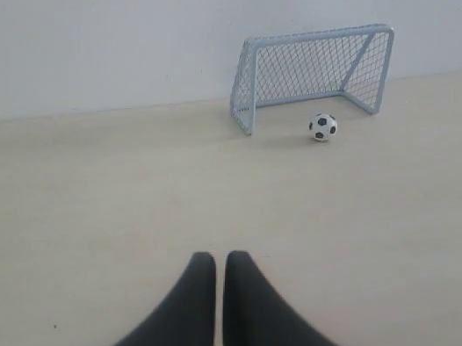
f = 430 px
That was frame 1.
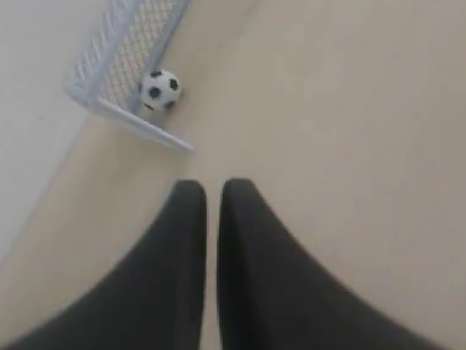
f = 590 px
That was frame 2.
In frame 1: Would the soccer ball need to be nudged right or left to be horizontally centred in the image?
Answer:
left
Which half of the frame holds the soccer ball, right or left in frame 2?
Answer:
left
